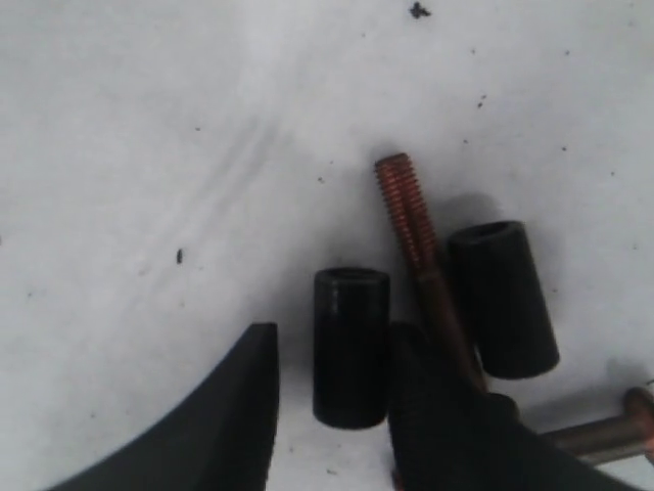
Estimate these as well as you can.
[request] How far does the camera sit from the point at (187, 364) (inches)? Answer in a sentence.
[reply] The range from the camera to the point at (187, 364) is 5 inches.
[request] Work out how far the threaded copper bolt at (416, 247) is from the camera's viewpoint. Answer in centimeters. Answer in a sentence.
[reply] The threaded copper bolt at (416, 247) is at a depth of 12 centimeters.
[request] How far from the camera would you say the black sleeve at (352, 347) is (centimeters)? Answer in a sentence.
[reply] In this image, the depth of the black sleeve at (352, 347) is roughly 11 centimeters.
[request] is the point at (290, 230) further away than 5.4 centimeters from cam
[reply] yes
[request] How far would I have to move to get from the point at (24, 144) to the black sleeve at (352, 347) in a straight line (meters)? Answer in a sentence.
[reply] A string stretched from the point at (24, 144) to the black sleeve at (352, 347) would measure 0.09 meters.
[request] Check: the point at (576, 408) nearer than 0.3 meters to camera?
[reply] yes
